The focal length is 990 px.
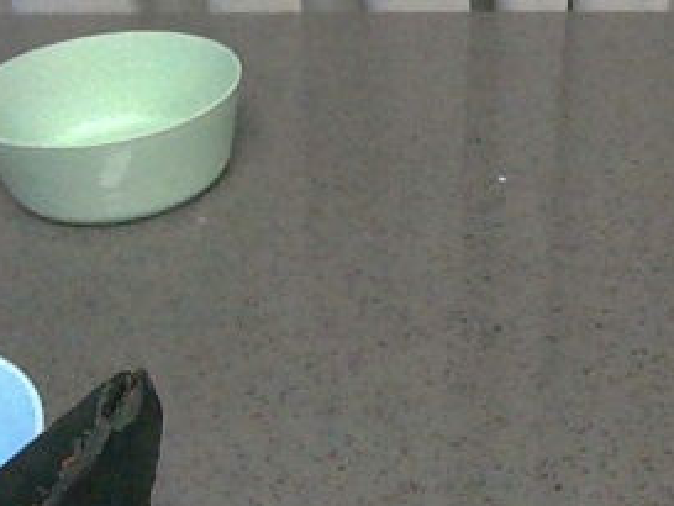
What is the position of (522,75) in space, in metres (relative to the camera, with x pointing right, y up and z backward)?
(0.102, 0.097, -0.527)

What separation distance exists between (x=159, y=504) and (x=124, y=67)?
10.21 inches

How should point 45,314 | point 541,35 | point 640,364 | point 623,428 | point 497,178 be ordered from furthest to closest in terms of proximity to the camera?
point 541,35
point 497,178
point 45,314
point 640,364
point 623,428

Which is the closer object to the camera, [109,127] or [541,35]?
[109,127]

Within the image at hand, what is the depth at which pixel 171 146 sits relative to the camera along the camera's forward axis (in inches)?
15.97

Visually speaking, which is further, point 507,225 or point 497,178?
point 497,178

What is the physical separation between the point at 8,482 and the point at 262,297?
29.4 cm

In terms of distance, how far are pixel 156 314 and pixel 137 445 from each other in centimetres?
27.7

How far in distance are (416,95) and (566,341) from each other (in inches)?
8.32

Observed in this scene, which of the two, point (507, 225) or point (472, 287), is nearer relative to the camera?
point (472, 287)

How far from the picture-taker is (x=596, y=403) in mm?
314

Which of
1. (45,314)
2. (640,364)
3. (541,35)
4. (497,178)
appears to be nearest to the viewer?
(640,364)

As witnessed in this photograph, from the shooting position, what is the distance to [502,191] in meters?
0.43

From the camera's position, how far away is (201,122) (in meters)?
0.41

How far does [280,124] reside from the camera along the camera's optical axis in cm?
49.3

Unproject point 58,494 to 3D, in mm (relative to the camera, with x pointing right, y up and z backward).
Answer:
(-22, -19, -83)

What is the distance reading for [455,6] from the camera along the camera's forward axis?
61.1 cm

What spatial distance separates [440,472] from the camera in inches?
11.73

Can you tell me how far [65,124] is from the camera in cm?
48.5

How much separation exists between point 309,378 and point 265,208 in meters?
0.11

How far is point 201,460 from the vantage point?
0.31 m

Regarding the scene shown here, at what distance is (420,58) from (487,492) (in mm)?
319

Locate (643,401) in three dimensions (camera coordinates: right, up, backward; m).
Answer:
(0.099, -0.048, -0.314)
